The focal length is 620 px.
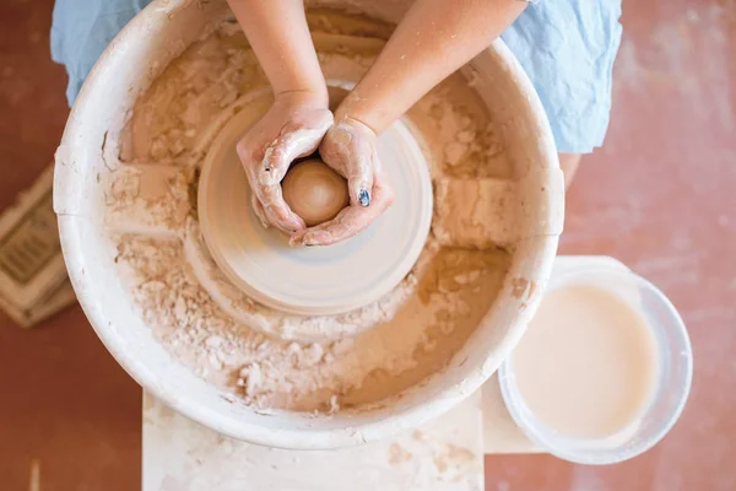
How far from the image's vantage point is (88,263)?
822 millimetres

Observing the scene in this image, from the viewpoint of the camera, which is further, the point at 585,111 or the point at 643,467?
the point at 643,467

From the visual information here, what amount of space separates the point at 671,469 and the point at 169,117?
1422 mm

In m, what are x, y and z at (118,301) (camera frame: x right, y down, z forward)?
(-0.36, 0.08, 0.88)

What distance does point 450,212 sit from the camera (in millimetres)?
985

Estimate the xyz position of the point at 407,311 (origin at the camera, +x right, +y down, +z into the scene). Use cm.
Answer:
(6, 10, 99)

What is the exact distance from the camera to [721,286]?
160cm

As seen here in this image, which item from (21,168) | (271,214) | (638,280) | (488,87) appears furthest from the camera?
(21,168)

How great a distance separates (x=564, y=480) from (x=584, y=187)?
73 centimetres

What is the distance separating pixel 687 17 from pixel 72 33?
1.51 m

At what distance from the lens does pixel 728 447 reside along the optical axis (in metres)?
1.56

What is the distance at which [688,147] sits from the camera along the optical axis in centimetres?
162

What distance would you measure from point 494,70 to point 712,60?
110 centimetres

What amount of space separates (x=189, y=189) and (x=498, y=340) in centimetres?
52

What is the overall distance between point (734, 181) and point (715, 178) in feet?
0.17

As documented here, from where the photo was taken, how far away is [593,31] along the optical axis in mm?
994

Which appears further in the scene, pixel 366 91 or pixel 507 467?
pixel 507 467

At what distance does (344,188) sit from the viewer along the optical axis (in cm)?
83

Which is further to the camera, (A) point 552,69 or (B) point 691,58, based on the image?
(B) point 691,58

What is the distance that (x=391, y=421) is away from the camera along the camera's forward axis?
0.81 meters

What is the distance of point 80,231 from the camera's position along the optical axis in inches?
32.6

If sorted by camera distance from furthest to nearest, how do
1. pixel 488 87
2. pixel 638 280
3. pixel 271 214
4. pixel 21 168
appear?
pixel 21 168, pixel 638 280, pixel 488 87, pixel 271 214

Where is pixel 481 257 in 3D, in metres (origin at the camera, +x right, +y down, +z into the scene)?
(0.18, 0.02, 1.00)
